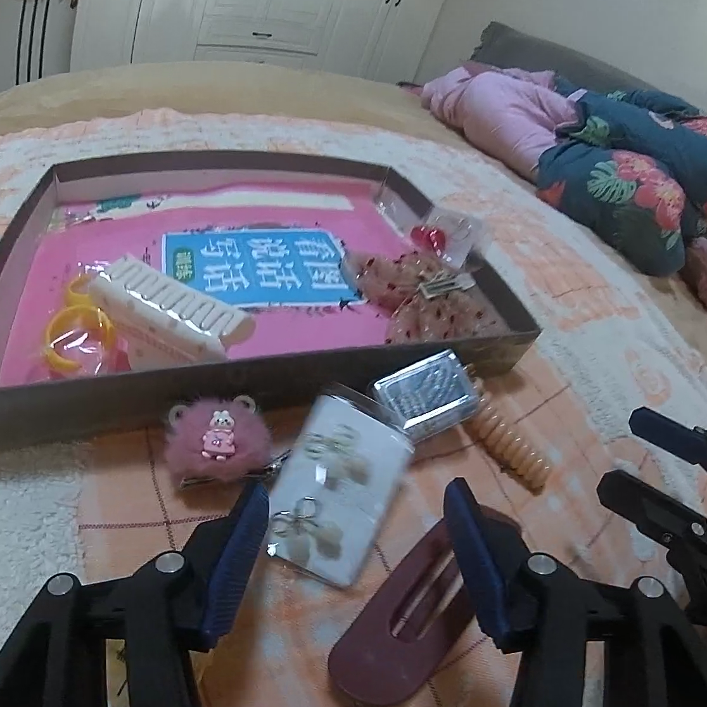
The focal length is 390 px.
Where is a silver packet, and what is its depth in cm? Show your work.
Position in the image: (427, 393)
Edges: (411, 365), (442, 431)
Span in the image = sqrt((442 - 411)^2 + (431 - 365)^2) = 73 px
True span ≈ 3.3 cm
Depth = focal length * true span / span in the image = 390 * 3.3 / 73 = 17.6 cm
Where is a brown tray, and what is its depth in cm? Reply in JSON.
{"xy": [114, 400], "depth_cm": 12.4}
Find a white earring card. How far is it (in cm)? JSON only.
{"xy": [339, 491], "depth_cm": 13.9}
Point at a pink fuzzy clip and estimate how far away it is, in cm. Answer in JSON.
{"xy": [215, 441], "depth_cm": 12.4}
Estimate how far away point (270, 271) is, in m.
0.227
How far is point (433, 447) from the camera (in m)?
0.185
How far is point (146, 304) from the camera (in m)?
0.139
